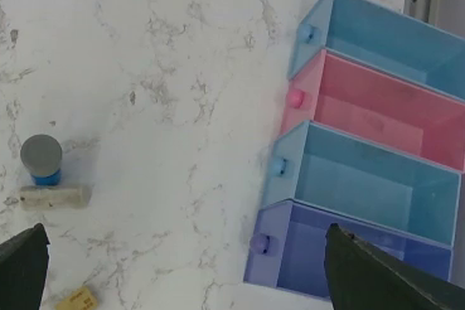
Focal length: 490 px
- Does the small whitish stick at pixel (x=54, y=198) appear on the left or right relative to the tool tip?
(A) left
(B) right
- A
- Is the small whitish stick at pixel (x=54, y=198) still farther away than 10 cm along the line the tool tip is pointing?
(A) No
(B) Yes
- B
